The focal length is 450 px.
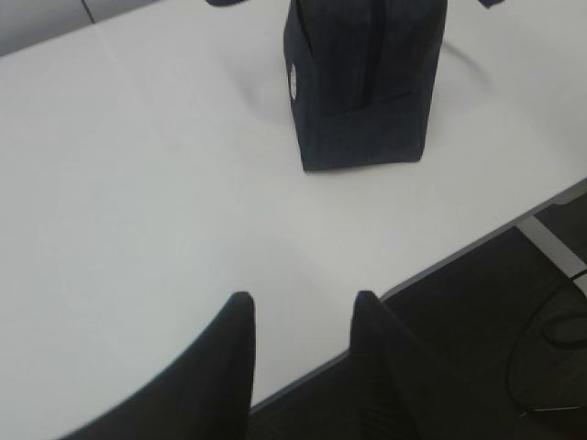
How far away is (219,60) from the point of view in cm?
54.9

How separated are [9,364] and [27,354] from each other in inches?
0.54

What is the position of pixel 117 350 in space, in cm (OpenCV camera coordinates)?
(-13.6, 11.3, 35.2)

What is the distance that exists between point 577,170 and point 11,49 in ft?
2.29

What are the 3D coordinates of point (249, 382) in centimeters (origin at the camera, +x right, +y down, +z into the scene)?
(-1.1, 4.3, 11.0)

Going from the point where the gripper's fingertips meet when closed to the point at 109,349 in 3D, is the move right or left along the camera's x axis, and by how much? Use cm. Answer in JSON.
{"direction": "left", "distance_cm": 14.5}

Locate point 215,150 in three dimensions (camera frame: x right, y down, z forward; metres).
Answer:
(-0.081, -0.056, 0.465)

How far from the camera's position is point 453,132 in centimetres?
45.3

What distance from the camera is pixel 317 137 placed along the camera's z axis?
402 millimetres

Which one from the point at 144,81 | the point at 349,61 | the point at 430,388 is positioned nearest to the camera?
the point at 430,388

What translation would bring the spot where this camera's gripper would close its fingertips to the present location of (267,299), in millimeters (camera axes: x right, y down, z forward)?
(-24, 45, 247)

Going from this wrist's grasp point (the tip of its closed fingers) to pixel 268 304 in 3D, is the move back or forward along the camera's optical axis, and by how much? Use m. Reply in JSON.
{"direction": "forward", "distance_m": 0.243}

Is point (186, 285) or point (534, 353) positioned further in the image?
point (534, 353)

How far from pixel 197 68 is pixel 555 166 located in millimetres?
398

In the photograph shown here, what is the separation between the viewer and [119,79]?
1.775 ft

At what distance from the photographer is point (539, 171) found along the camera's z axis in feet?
1.37

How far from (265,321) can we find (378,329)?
27.1 cm

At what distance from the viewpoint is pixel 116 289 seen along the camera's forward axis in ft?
1.25

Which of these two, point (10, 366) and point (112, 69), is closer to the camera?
point (10, 366)

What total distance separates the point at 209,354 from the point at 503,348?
95.9 centimetres

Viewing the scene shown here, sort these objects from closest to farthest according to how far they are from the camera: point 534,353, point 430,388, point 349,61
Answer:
point 430,388, point 349,61, point 534,353

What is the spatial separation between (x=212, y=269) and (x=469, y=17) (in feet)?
1.42

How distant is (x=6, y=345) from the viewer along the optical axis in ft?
1.18

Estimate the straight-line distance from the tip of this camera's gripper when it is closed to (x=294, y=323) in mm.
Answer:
241

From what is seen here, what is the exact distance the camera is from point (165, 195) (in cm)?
43.7

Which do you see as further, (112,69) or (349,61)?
(112,69)

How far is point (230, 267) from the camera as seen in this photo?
386mm
